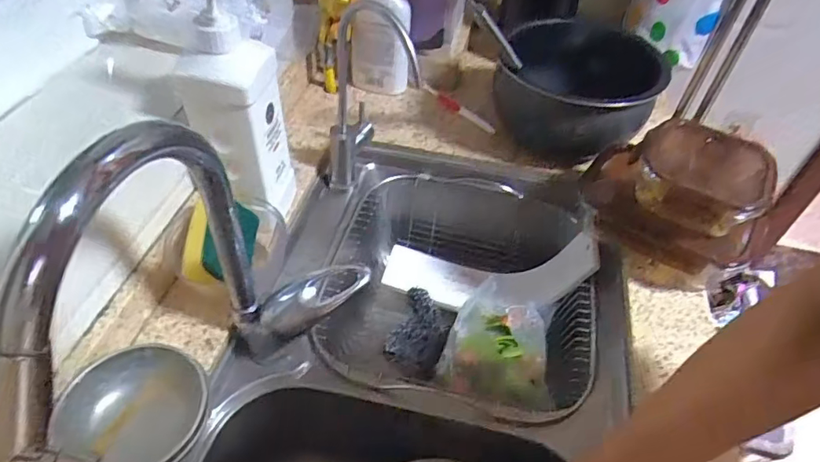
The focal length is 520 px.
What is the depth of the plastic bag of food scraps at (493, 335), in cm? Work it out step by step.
Endpoints: (492, 277), (492, 401)
Actual span ≈ 15.7 cm
Apparent span = 401 - 277 = 124 px
Depth = focal length · actual span / apparent span = 520 · 15.7 / 124 = 65.8 cm
